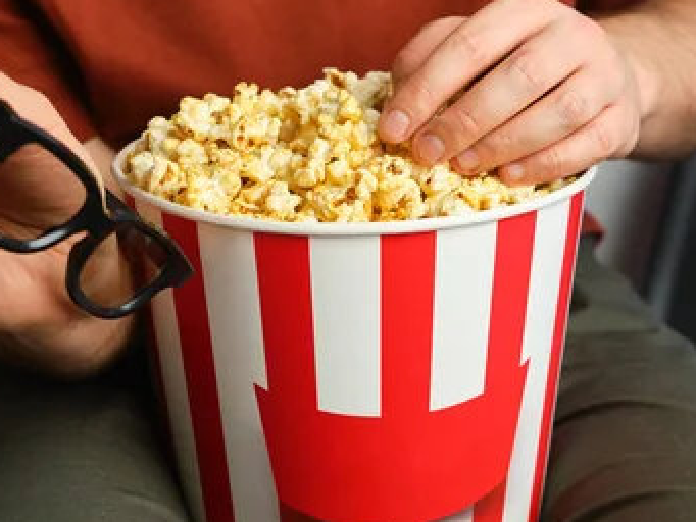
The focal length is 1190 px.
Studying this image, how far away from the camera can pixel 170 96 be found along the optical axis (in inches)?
34.6

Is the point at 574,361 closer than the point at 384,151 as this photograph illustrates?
No

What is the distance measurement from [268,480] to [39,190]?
0.22 metres

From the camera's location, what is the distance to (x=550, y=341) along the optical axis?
722 millimetres

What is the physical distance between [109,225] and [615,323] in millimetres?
465

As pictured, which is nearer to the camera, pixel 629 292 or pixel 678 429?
pixel 678 429

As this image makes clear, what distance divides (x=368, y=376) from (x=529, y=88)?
0.18 meters

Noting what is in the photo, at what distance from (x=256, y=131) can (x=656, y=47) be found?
39cm

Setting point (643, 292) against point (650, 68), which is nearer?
point (650, 68)

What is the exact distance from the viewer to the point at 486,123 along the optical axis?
0.65 m

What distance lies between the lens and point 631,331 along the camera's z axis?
36.7 inches

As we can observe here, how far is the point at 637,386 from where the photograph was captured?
0.85 meters

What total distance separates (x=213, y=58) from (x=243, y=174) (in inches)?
9.5

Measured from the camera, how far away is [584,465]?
80cm

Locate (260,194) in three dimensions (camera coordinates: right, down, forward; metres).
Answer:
(-0.05, -0.04, 0.65)

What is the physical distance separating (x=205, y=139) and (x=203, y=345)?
0.12 metres

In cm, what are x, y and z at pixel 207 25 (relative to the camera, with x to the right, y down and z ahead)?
(-10, -17, 87)

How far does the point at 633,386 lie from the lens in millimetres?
847

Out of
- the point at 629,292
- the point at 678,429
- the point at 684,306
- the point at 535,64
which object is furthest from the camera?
the point at 684,306

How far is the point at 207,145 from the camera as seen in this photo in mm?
693

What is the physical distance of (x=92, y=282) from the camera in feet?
2.44

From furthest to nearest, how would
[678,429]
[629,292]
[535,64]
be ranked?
1. [629,292]
2. [678,429]
3. [535,64]

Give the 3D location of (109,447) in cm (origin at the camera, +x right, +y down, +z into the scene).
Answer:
(-15, 12, 76)
